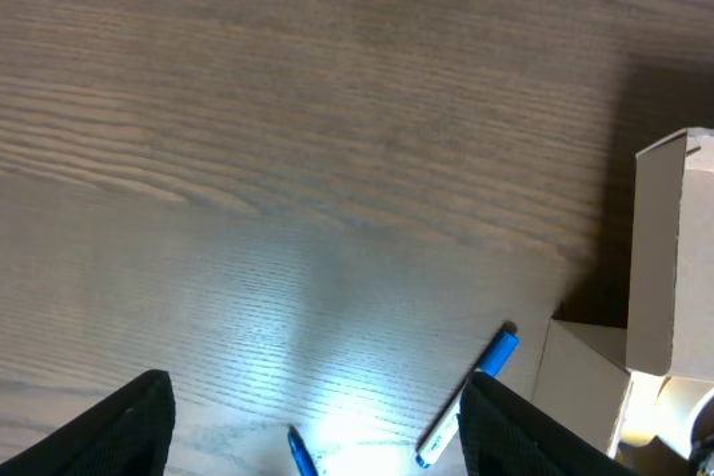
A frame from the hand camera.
Question: how far the blue pen near [296, 442] from gripper fingers
A: 7cm
B: 16cm
C: 33cm
Answer: C

